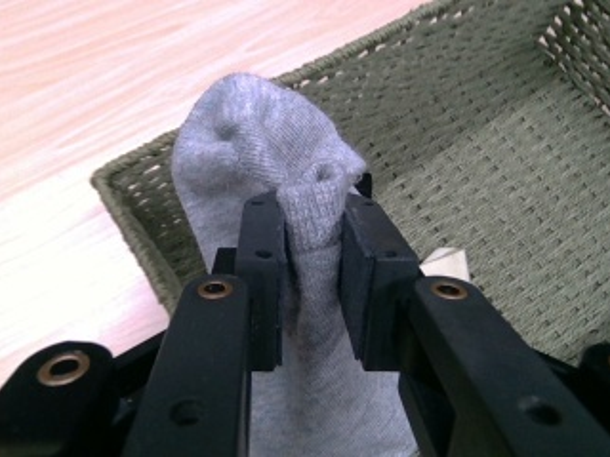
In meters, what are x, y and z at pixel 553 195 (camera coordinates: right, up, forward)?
(0.194, 0.026, 0.334)

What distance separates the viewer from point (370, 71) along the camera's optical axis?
9.97 inches

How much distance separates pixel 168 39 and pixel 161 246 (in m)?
0.202

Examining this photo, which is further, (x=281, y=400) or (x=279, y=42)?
(x=279, y=42)

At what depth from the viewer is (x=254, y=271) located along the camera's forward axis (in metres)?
0.082

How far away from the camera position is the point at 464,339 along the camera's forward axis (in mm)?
64

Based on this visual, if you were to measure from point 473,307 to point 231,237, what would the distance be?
0.279 feet

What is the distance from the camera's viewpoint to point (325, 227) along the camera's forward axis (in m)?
0.108

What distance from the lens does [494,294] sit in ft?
0.994

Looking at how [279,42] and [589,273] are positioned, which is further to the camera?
[279,42]

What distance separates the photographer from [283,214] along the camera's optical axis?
0.347 ft

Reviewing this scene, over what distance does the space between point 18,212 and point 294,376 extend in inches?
11.15

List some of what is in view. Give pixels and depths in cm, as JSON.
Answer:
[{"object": "grey sock", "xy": [277, 143], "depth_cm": 12.6}]

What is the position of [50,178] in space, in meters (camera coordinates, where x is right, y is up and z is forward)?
(-0.199, 0.039, 0.310)

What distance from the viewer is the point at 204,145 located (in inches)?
5.03

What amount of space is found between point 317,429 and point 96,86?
335 millimetres

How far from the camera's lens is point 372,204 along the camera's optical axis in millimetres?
115

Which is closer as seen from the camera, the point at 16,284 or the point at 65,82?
the point at 16,284
